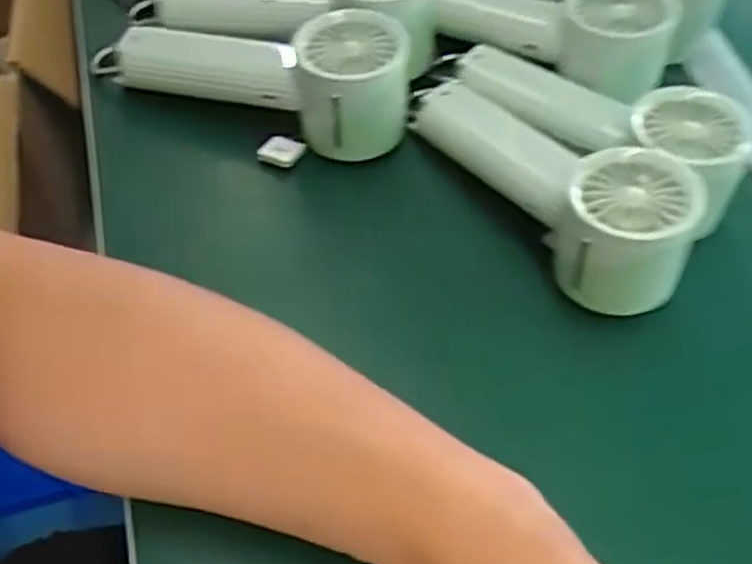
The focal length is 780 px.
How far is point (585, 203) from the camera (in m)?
0.401
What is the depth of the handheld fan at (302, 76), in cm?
47.1
